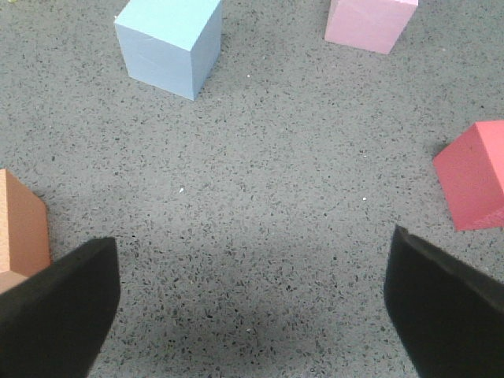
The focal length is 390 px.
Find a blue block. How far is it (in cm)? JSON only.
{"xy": [168, 37], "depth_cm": 27.6}
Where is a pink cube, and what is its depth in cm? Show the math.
Pixel: (469, 165)
Opposite edges: (468, 129), (468, 229)
Size in the image = 229 - 129 = 100 px
Physical size ≈ 7.4 cm
Depth = focal length · physical size / size in the image = 390 · 7.4 / 100 = 28.9 cm
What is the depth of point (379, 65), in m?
0.36
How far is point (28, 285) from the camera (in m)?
0.07
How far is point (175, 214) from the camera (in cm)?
28.4
